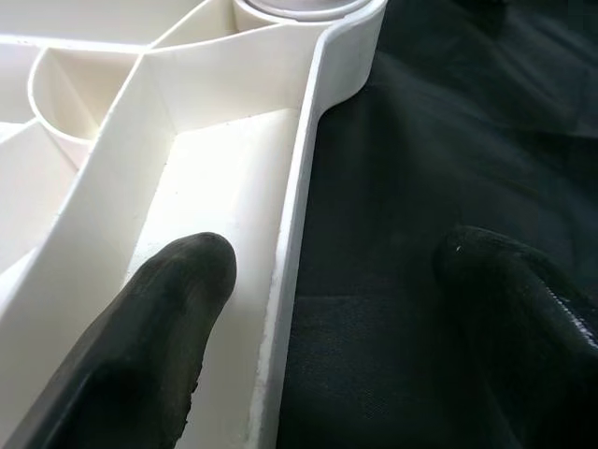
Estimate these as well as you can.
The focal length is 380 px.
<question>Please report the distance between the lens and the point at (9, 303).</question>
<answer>About 79 millimetres</answer>
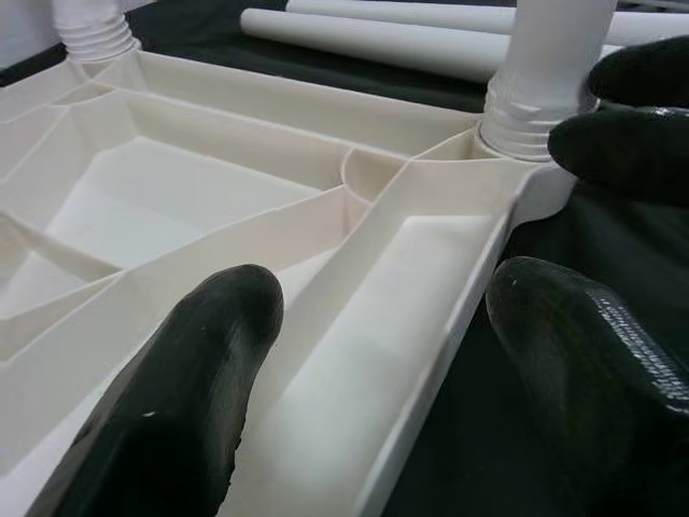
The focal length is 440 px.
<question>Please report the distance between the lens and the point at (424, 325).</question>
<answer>About 150 millimetres</answer>
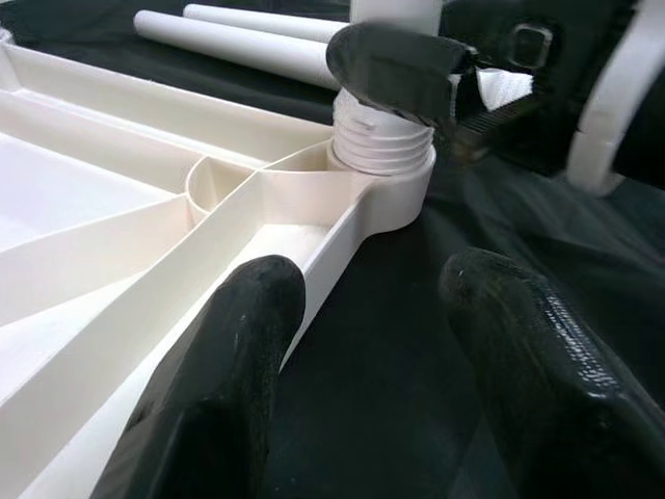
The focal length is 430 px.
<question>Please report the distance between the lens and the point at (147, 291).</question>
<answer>About 157 millimetres</answer>
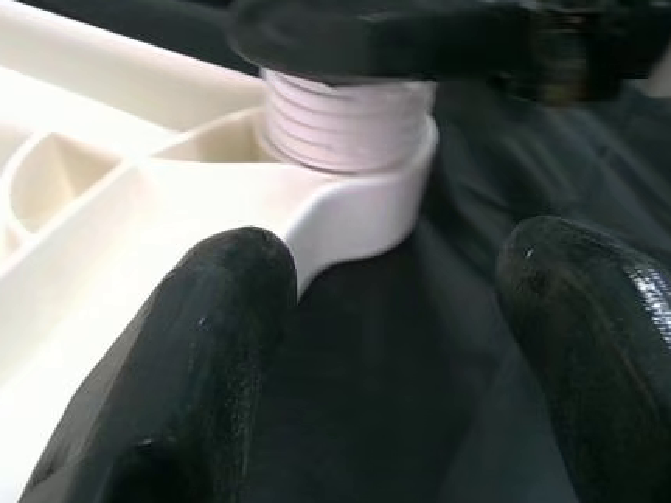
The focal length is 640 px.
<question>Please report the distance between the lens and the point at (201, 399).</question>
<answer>About 62 millimetres</answer>
